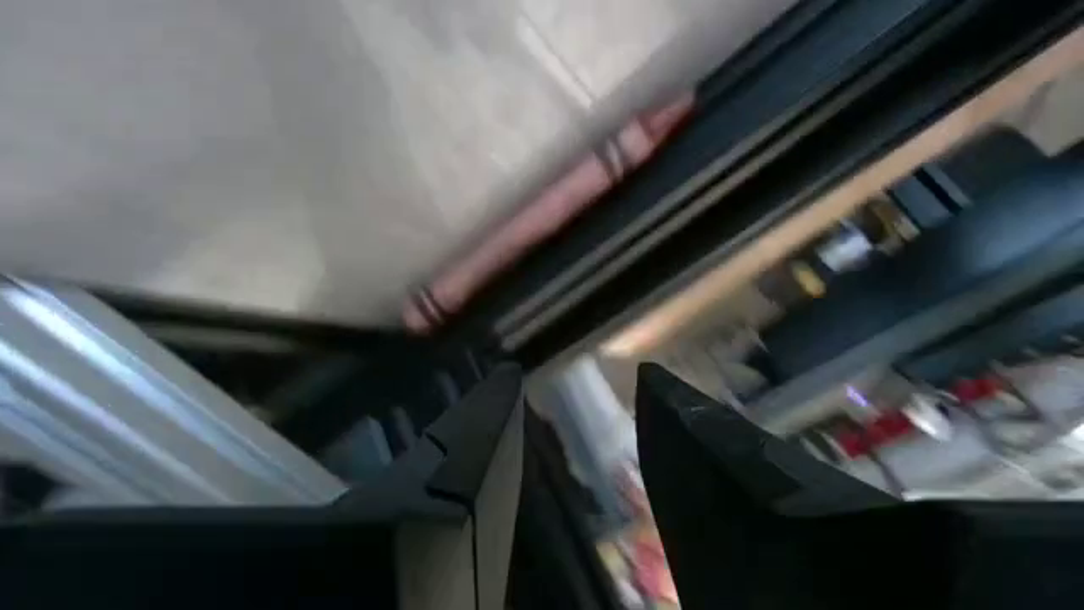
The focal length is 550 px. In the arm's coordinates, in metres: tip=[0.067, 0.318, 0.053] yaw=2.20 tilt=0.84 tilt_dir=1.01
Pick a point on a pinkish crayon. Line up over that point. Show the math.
Pinkish crayon: at (551, 202)
Spot straight below the gripper: (502, 198)
Offset right in the picture ≈ 0.012 m
Offset up in the picture ≈ -0.006 m
Picture right, in the arm's axes = (cos(yaw), sin(yaw)) = (cos(2.20), sin(2.20)) = (-0.589, 0.808)
Picture up, in the arm's axes = (-sin(yaw), cos(yaw)) = (-0.808, -0.589)
Move = offset right * picture right + offset up * picture up = 0.012 * (-0.589, 0.808) + (-0.006) * (-0.808, -0.589) = (-0.002, 0.013) m
Goal = tip + move = (0.067, 0.318) + (-0.002, 0.013) = (0.065, 0.331) m
Length of the move = sqrt((-0.002)^2 + 0.013^2) = 0.013 m
Lined up before moving (within 0.02 m)? 0.013 < 0.02, so yes
